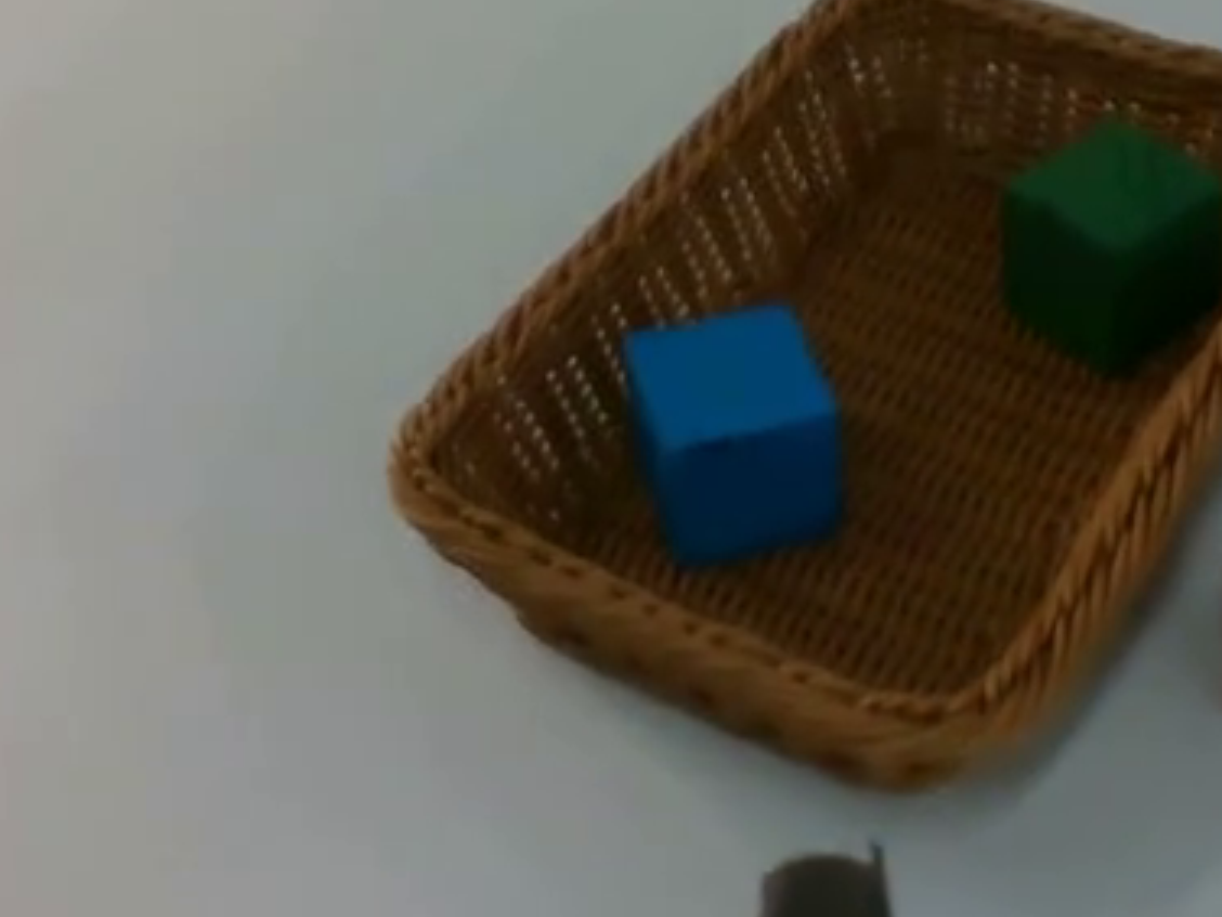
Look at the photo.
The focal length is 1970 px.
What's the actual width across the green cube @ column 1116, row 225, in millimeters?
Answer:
70 millimeters
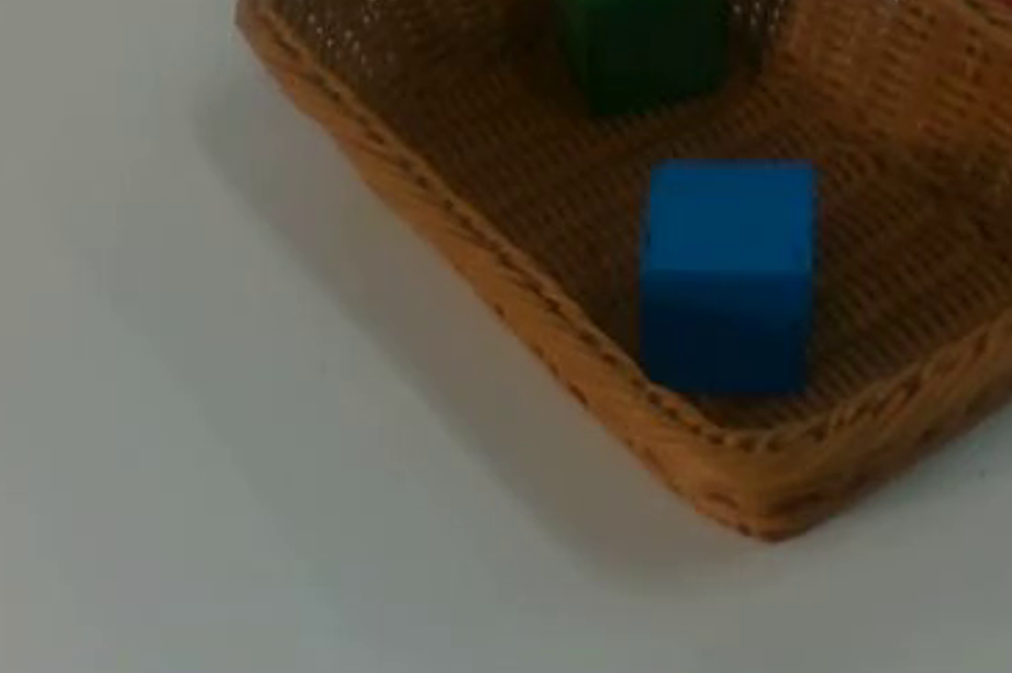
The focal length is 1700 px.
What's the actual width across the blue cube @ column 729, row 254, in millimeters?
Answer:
48 millimeters
